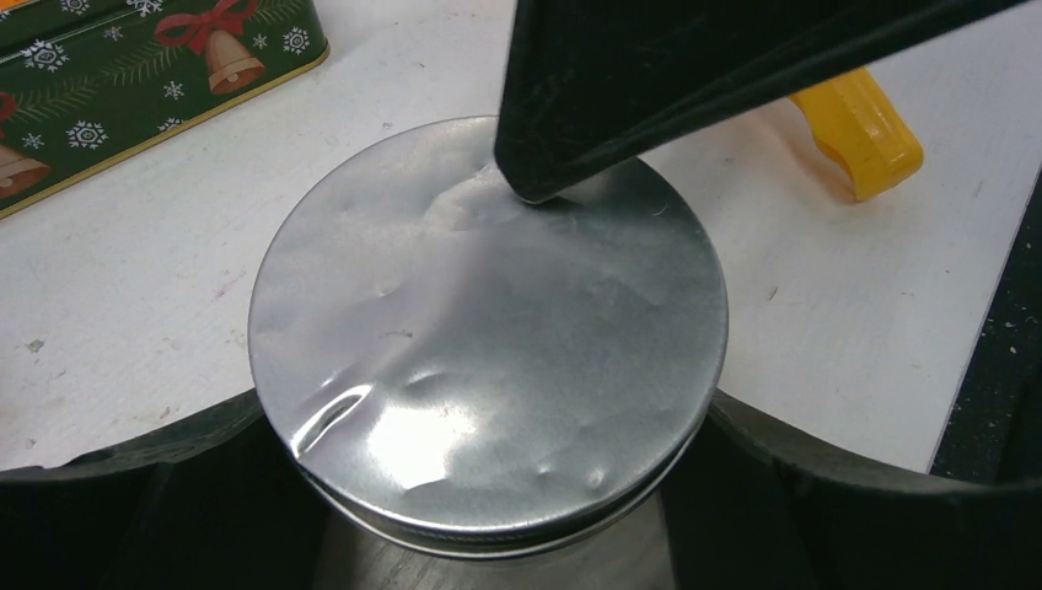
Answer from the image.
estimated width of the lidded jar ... 7.7 centimeters
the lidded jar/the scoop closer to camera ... the lidded jar
